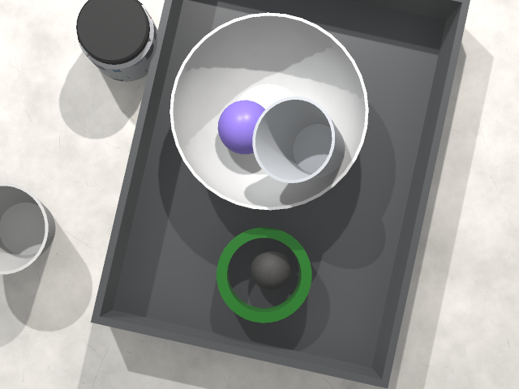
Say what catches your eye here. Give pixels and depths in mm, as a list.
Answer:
- ball [239,126]: 831 mm
- bowl [263,77]: 888 mm

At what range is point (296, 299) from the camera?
0.835m

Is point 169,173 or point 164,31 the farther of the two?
point 169,173

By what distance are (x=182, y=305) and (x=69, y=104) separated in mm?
252

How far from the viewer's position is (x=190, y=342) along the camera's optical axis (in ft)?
2.654

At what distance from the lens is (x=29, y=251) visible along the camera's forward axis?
88.3 centimetres

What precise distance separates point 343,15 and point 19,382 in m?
0.529

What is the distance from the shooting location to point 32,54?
0.897m

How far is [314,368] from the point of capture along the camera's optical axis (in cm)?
80.8

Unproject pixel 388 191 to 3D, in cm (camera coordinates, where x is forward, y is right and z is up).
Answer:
(88.8, 14.0, 0.3)

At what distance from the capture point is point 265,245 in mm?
885

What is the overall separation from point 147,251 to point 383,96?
306mm

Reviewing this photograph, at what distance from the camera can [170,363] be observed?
88.2 cm

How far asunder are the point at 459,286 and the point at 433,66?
24.0 cm

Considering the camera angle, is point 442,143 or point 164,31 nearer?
point 164,31

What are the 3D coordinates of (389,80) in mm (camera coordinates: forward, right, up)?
(894, 142, 124)

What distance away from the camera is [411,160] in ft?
2.920
